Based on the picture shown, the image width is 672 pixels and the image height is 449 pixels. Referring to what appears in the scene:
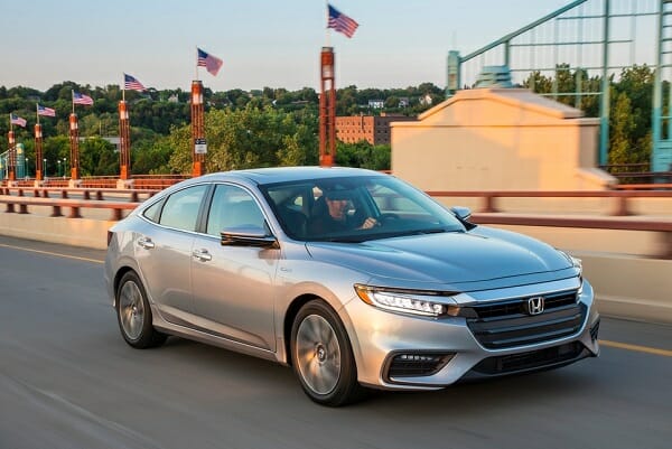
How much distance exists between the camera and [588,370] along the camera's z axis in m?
7.07

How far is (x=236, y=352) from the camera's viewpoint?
7.92m

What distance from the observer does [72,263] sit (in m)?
16.9

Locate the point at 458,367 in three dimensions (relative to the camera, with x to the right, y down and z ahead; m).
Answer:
(0.72, 0.84, 5.64)

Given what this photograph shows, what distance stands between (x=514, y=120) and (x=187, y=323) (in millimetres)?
23036

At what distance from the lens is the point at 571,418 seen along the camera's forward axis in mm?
5781

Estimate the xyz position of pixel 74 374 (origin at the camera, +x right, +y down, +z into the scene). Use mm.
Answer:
(-2106, 1209, 7758)

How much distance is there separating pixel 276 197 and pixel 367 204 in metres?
0.69

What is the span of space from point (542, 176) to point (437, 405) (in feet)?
77.7

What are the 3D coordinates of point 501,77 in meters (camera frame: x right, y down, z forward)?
(5.33, -4.73, 31.06)

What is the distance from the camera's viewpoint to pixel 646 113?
69312mm

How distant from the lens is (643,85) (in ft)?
214

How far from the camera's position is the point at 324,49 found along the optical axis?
33438 mm

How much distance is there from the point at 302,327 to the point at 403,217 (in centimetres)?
133

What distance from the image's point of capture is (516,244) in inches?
256

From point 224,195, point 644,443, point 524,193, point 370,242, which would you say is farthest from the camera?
point 524,193

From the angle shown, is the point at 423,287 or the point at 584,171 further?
the point at 584,171

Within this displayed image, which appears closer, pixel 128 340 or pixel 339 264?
pixel 339 264

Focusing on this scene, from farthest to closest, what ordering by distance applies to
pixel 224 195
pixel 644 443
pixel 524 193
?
pixel 524 193, pixel 224 195, pixel 644 443

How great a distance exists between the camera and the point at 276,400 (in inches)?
260

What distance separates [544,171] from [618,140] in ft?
124

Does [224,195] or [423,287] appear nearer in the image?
[423,287]

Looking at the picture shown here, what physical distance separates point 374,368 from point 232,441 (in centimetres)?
94
